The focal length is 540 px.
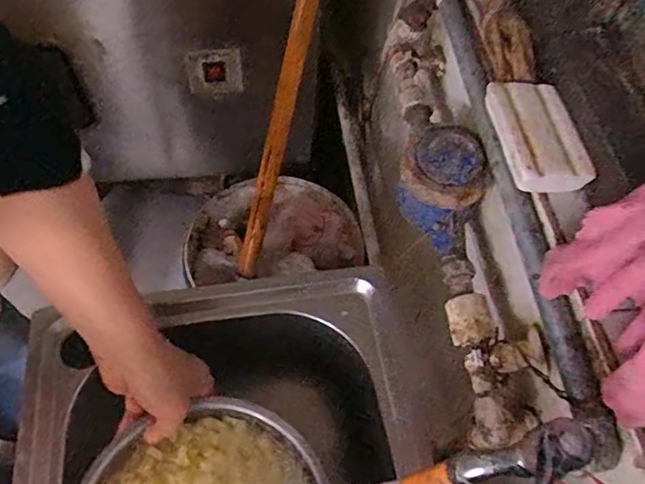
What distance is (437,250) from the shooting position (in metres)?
0.512

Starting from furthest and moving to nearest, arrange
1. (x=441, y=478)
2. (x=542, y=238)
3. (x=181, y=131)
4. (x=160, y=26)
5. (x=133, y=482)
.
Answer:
(x=181, y=131) → (x=160, y=26) → (x=133, y=482) → (x=542, y=238) → (x=441, y=478)

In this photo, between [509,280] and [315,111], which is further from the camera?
[315,111]

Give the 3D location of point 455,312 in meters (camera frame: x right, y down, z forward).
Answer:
(0.118, 0.063, 0.480)

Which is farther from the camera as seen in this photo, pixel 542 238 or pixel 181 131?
pixel 181 131

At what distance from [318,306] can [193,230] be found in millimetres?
480

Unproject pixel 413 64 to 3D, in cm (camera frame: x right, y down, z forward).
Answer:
(10.6, -20.6, 62.8)

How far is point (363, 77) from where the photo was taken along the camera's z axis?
0.957m

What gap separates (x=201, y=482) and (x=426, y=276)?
0.910 ft

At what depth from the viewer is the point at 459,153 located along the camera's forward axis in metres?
0.494

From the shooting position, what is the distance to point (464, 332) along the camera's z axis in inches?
18.59

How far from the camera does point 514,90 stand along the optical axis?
0.454 meters

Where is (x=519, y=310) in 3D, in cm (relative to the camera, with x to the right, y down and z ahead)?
(18.4, 6.4, 50.3)

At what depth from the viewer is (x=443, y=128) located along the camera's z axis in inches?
20.55

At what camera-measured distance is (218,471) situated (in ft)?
1.607

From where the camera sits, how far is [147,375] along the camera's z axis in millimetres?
453

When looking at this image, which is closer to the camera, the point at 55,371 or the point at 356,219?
the point at 55,371

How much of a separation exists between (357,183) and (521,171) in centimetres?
53.4

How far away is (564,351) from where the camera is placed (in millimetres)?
387

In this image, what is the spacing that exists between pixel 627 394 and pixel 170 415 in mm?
358

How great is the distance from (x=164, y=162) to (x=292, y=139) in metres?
0.234

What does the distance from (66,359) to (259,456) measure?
20.1 cm

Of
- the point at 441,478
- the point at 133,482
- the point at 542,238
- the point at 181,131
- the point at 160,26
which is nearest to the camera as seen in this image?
the point at 441,478
